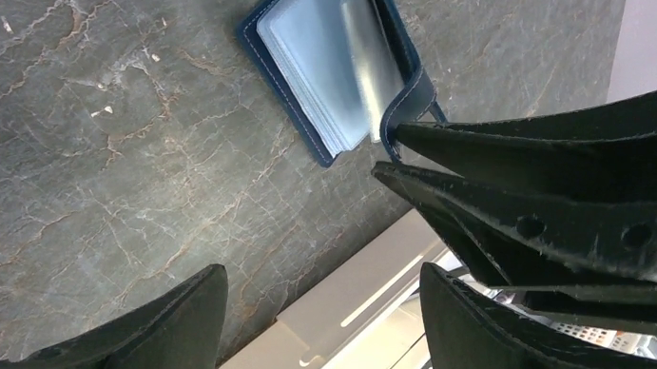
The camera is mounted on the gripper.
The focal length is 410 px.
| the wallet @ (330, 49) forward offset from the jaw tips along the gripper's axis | 14 centimeters |
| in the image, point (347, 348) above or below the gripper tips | below |
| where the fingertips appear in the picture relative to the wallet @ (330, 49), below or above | below |
